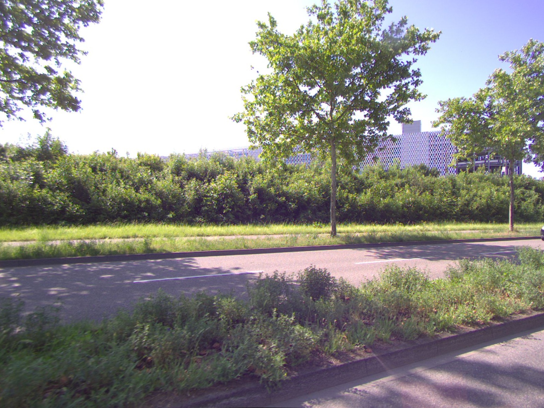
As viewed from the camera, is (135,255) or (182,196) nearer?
(135,255)

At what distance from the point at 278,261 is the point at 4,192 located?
17341mm

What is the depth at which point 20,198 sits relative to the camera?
60.3 feet

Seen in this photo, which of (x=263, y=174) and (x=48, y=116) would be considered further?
(x=263, y=174)

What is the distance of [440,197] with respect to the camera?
37697mm

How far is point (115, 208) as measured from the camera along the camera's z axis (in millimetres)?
20821

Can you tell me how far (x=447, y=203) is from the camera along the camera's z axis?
122ft

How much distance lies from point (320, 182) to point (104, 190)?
17.5 meters

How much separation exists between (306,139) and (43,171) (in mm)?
16092

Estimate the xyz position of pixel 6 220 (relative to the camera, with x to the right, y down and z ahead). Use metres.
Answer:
(-14.31, 0.85, 17.70)

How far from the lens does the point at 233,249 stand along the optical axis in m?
10.9

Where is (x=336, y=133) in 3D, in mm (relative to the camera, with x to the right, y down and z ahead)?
(2932, -3075, 15324)

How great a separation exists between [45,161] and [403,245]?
73.6ft

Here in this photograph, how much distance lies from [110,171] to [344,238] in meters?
18.5

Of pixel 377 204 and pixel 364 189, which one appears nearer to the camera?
pixel 377 204

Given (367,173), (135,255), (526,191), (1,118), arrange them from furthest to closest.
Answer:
(526,191), (367,173), (1,118), (135,255)

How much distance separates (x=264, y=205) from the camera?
26.9 meters

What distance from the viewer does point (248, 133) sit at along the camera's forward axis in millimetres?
16250

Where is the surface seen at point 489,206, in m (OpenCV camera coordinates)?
(25.47, 0.30, 39.90)

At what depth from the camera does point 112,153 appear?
2801cm

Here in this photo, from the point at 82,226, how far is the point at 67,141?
12.3m

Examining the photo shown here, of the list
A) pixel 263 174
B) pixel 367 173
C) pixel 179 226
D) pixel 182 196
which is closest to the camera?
pixel 179 226

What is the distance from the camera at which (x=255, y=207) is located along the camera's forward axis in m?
26.6
